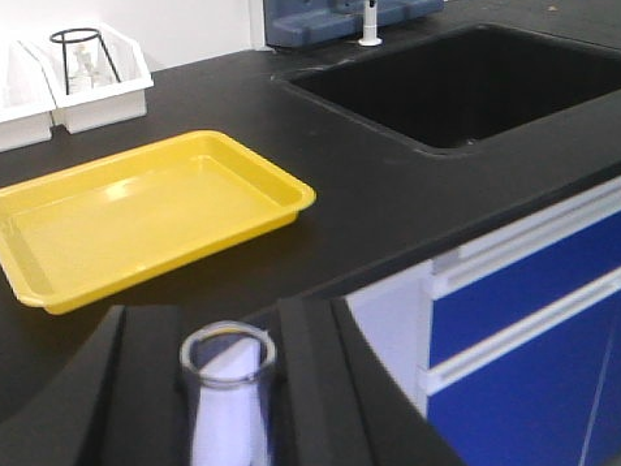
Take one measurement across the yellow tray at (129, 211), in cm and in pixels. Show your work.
Real size ≈ 33.3 cm
Edge pixels: (1, 263), (263, 158)
Size in the image = √((263 − 1)² + (263 − 158)²) = 282 px
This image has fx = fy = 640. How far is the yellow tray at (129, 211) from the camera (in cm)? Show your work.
Depth = focal length × real size / size in the image = 640 × 33.3 / 282 = 75.6 cm
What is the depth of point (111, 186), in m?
0.84
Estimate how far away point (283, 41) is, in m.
1.30
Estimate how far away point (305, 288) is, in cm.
62.6
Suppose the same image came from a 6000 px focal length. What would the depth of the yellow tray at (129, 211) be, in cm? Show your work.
Depth = focal length × real size / size in the image = 6000 × 33.3 / 282 = 708.5 cm
